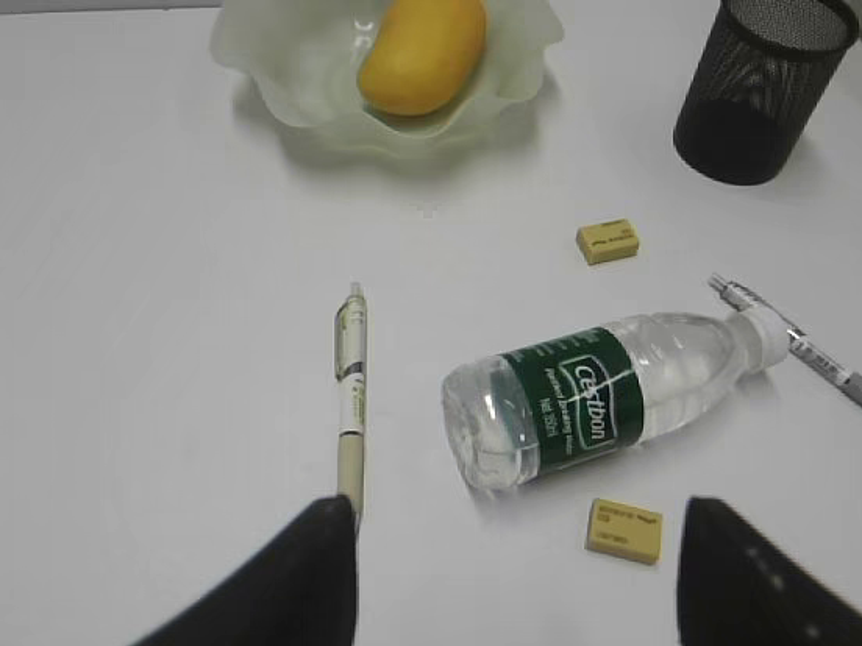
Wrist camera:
If the length of the eraser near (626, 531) is found by multiplying the length of the bottle near (547, 406) by some factor, would a factor smaller than 1 be wrong?

no

Nudge the eraser a little rightward in the picture: are the mango and the eraser then closer together or further apart?

further apart

Pulling the eraser toward the side edge of the photo it's farthest from: left or right?

left

If the bottle near (547, 406) were tagged 'small' and the eraser tagged 'large', would the tags be wrong?

yes

Someone ordered these by distance from the lens, farthest first: the bottle near (547, 406), then the mango. Is that wrong or correct?

wrong

Someone says the mango is nearer to the camera than the bottle near (547, 406). Are they right?

no

